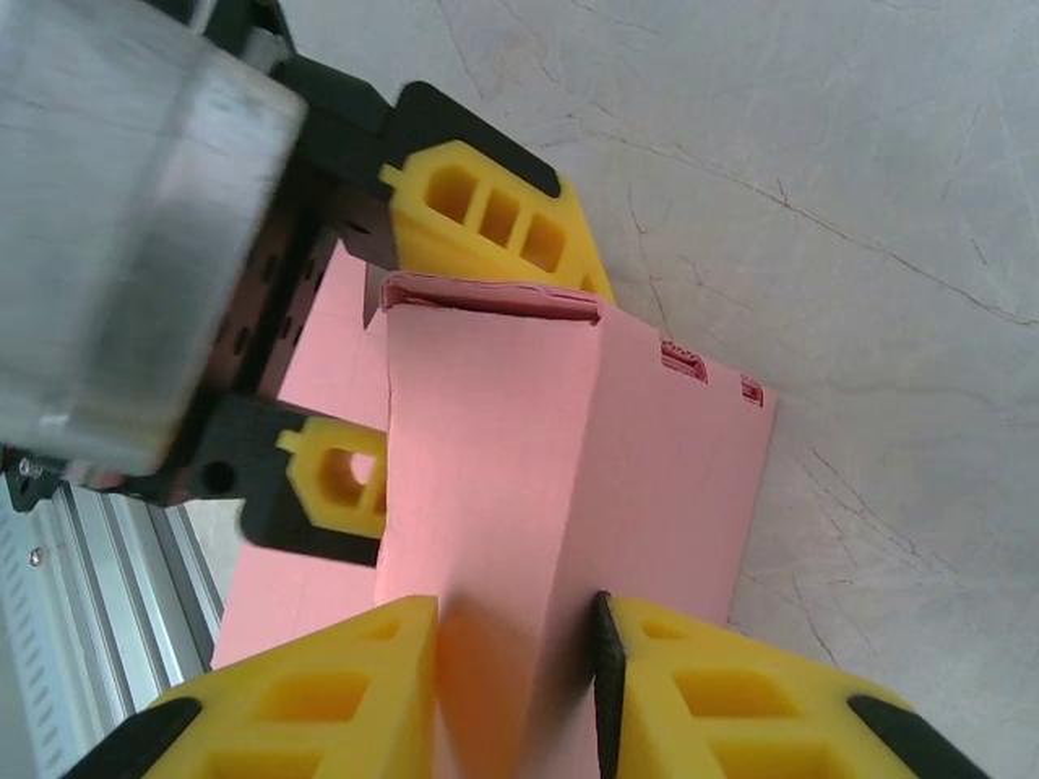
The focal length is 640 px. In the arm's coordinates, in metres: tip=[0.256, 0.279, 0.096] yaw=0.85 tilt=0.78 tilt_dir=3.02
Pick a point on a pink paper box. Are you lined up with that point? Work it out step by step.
Pink paper box: pixel (575, 458)
Where the gripper would land if lowered vertically: (522, 632)
Gap right in the image ≈ 0.013 m
Gap up in the image ≈ 0.025 m
Image right, in the arm's axes = (cos(yaw), sin(yaw)) = (cos(0.85), sin(0.85)) = (0.660, 0.751)
Image up, in the arm's axes = (-sin(yaw), cos(yaw)) = (-0.751, 0.660)
Move = gap right × image right + gap up × image up = 0.013 × (0.660, 0.751) + 0.025 × (-0.751, 0.660) = (-0.010, 0.026) m
New position = tip + move = (0.256, 0.279) + (-0.010, 0.026) = (0.246, 0.305) m
Length of the move = √((-0.010)² + 0.026²) = 0.028 m
Lined up (within 0.02 m)? 0.028 ≥ 0.02, so no
